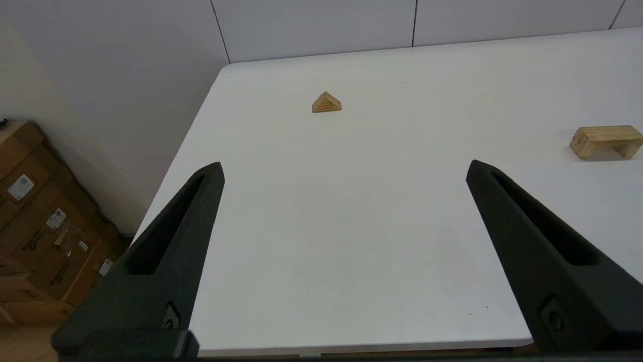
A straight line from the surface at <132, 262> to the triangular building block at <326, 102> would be four hundred eighty millimetres long.
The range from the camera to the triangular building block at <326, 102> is five hundred twenty-seven millimetres.
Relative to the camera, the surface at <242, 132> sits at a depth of five hundred eleven millimetres.
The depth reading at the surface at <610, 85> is five hundred eighteen millimetres.
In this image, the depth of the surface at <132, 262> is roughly seventy-four millimetres.
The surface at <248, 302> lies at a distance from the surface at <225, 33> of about five hundred seventy-five millimetres.
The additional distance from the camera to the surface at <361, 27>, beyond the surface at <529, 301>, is five hundred seventy-eight millimetres.
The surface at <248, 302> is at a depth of three hundred seven millimetres.
